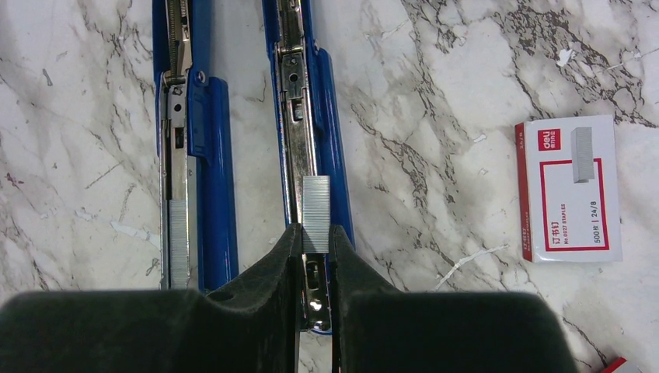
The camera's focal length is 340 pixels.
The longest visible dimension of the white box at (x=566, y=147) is 67 millimetres.
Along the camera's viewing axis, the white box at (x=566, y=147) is 158 millimetres out.
